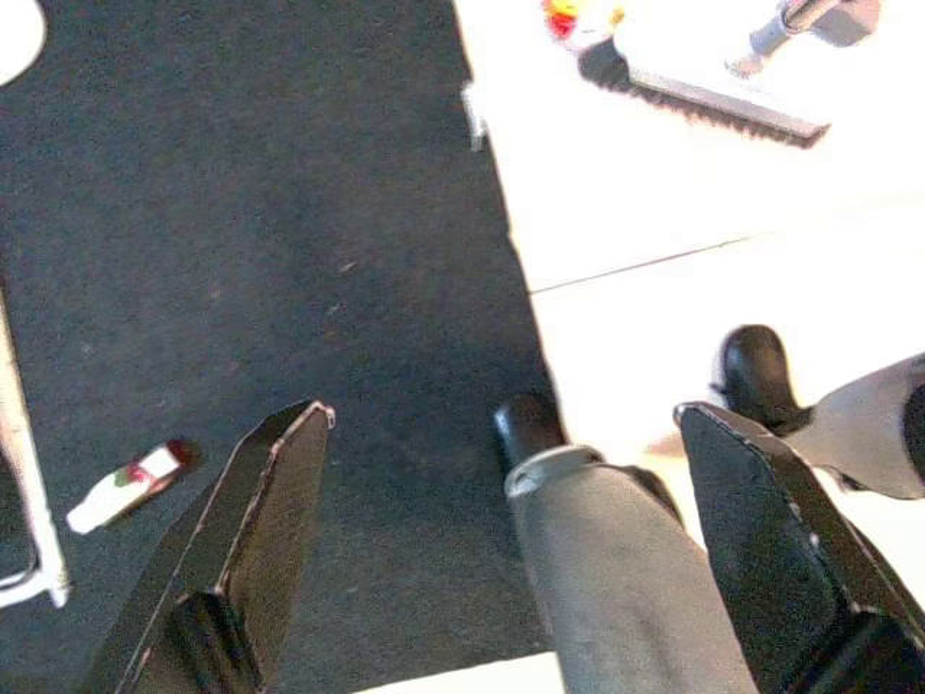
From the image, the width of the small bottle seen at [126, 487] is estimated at 2 in.
